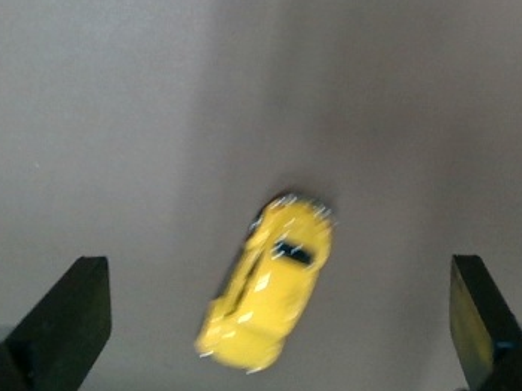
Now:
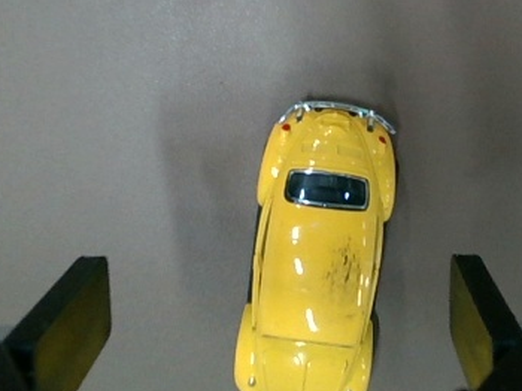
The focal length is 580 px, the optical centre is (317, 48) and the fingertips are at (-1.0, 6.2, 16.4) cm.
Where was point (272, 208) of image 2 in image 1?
[260, 256]
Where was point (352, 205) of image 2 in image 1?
[308, 260]
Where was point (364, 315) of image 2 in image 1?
[293, 322]
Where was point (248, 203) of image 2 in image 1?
[238, 231]
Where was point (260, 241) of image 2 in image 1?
[245, 268]
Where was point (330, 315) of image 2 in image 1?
[274, 321]
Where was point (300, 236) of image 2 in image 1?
[270, 277]
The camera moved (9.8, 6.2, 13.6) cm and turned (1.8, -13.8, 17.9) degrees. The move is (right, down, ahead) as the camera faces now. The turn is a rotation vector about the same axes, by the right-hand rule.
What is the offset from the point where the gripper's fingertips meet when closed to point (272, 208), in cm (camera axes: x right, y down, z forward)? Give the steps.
In image 1: (260, 256)
Lens distortion: small
Without the rotation = (260, 256) rotated by (-1.8, 13.8, -17.9) degrees = (471, 266)
Disparity in x = 471 - 272 = 199 px
Pixels from centre = 471 - 317 = 154 px
Depth = (focal length * move right - pixels from centre * move ahead) / disparity = (580 * 9.8 - 154 * 13.6) / 199 = (5684 - 2094.4) / 199 = 3589.6 / 199 = 18.0 cm
Right of the camera = (x - centre x) * depth / focal length = (272 - 317) * 18.0 / 580 = -1.4 cm
Down from the camera = (y - centre y) * depth / focal length = (208 - 48) * 18.0 / 580 = 5.0 cm
Offset = (right, down, depth) - fingertips = (-1.4, 5.0, 18.0) - (-1.0, 6.2, 16.4) = (-0.4, -1.2, 1.6) cm
Between the fingers? no
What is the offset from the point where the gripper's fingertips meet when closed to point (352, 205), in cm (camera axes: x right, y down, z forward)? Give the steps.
In image 1: (308, 260)
Lens distortion: small
Without the rotation = (308, 260) rotated by (-1.8, 13.8, -17.9) degrees = (522, 259)
Disparity in x = 522 - 352 = 170 px
Pixels from centre = 522 - 317 = 205 px
Depth = (focal length * move right - pixels from centre * move ahead) / disparity = (580 * 9.8 - 205 * 13.6) / 170 = (5684 - 2788) / 170 = 2896 / 170 = 17.0 cm
Right of the camera = (x - centre x) * depth / focal length = (352 - 317) * 17.0 / 580 = 1.0 cm
Down from the camera = (y - centre y) * depth / focal length = (205 - 48) * 17.0 / 580 = 4.6 cm
Offset = (right, down, depth) - fingertips = (1.0, 4.6, 17.0) - (-1.0, 6.2, 16.4) = (2.0, -1.6, 0.6) cm
Between the fingers? maybe
